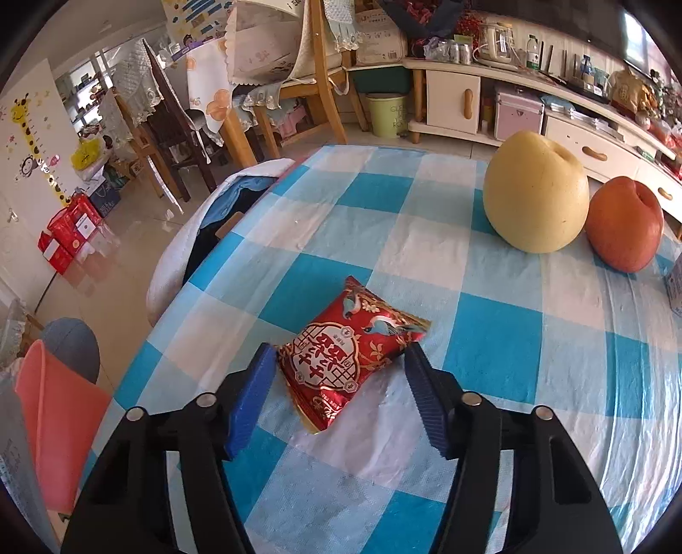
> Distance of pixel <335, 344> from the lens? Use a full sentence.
Pixel <335, 344> appears at a camera distance of 114 mm.
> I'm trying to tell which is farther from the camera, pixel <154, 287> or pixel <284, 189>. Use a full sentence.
Of the two, pixel <154, 287> and pixel <284, 189>, the farther is pixel <284, 189>.
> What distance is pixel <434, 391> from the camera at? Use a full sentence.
The depth of pixel <434, 391> is 81 mm.
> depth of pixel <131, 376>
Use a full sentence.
The estimated depth of pixel <131, 376> from the camera is 139 mm.
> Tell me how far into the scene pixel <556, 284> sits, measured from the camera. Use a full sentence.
The distance from the camera to pixel <556, 284> comes out to 132 mm.
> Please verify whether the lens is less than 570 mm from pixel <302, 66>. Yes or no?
no
